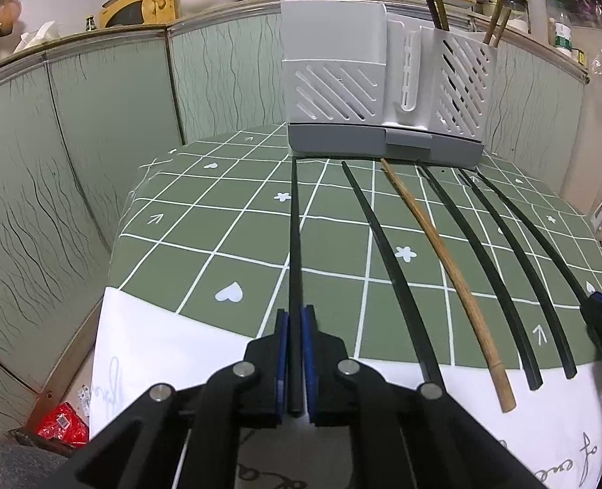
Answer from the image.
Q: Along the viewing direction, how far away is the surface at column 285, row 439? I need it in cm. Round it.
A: 8
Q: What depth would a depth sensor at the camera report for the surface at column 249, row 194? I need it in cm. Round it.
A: 22
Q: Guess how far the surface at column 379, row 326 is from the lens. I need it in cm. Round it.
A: 12
